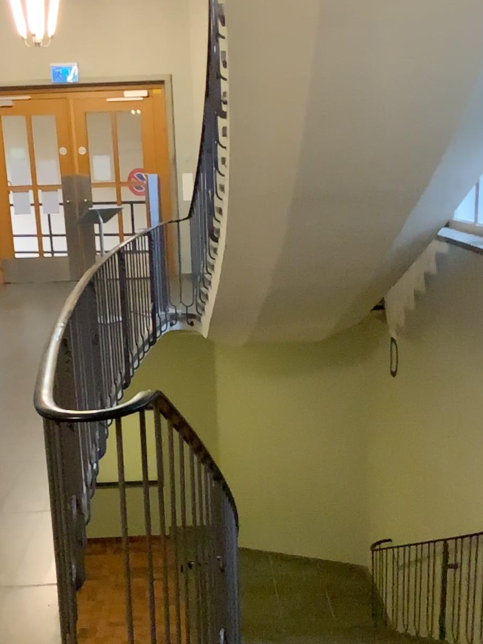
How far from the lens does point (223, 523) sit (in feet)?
10.7

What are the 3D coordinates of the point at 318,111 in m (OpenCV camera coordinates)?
(0.37, -1.02, 4.22)

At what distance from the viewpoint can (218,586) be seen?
313cm

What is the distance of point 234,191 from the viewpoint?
4880mm

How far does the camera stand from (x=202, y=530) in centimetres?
310

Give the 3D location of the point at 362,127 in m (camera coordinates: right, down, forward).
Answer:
(0.61, -0.98, 4.38)

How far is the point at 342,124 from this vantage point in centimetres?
434

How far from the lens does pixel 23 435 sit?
453cm

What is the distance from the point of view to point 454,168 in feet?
16.3

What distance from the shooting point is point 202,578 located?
10.1 ft

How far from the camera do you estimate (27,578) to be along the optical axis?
2.94 metres
